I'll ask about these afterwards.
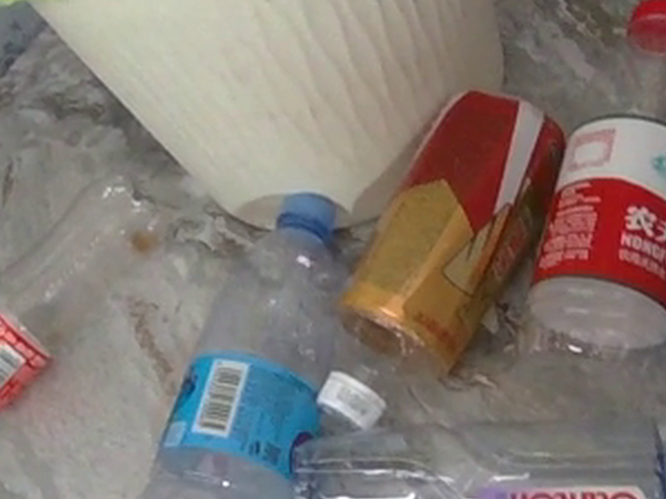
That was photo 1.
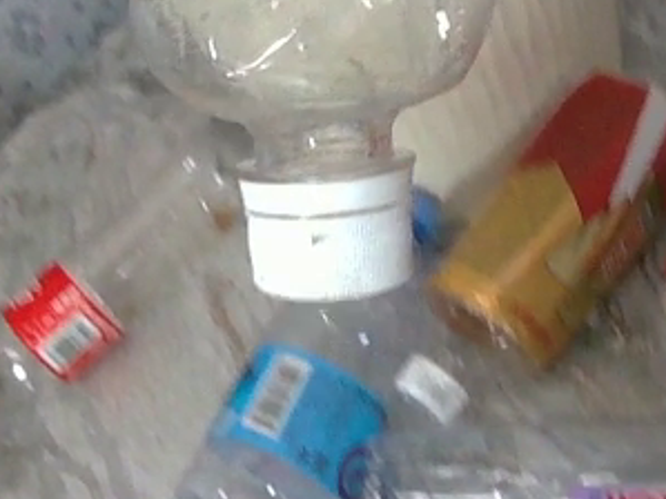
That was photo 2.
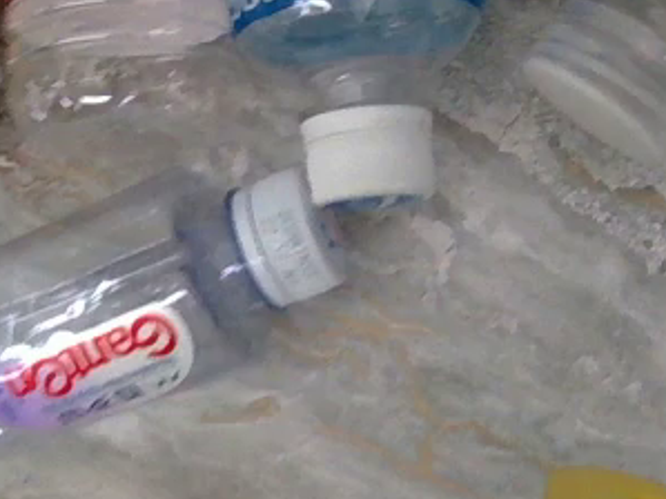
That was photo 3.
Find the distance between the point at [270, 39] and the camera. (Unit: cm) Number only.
19.9

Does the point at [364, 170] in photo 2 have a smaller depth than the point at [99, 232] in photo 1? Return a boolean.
true

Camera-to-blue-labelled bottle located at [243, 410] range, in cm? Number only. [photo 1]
40.3

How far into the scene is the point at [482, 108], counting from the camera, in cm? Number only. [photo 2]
42.6

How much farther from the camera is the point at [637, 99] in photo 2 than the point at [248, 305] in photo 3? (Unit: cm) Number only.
19.9

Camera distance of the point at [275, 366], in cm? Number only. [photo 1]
42.1

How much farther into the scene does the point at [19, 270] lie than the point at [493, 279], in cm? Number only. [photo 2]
24.4

